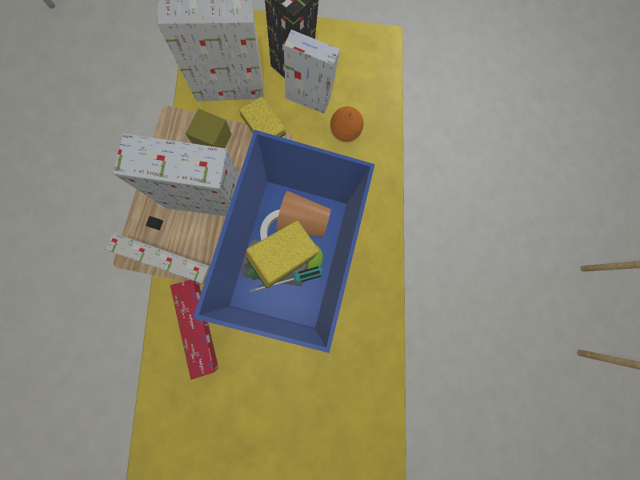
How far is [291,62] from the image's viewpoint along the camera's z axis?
0.618m

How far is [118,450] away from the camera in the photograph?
1.142 meters

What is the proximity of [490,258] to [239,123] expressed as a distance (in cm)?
122.9

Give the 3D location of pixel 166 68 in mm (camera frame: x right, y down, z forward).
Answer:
(-702, -782, 1401)

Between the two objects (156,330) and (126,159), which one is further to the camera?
(156,330)

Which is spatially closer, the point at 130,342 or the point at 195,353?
the point at 195,353

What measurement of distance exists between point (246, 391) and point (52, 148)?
1.373m

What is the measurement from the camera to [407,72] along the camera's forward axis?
59.62 inches

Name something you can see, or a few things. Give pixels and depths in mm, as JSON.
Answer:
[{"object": "block", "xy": [154, 222], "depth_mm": 644}, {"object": "cup", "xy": [304, 214], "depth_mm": 581}, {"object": "box", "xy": [214, 46], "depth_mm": 569}]

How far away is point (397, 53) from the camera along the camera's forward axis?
31.16 inches

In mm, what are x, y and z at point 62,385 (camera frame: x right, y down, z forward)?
(-970, 547, 1160)

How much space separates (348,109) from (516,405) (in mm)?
1400

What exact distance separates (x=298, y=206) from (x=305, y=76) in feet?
0.936

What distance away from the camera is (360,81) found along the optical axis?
0.769m

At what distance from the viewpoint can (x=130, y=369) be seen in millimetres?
1190

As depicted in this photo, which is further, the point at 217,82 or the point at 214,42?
the point at 217,82

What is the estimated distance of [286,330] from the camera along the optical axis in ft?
1.713

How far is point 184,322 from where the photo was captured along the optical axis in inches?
23.78
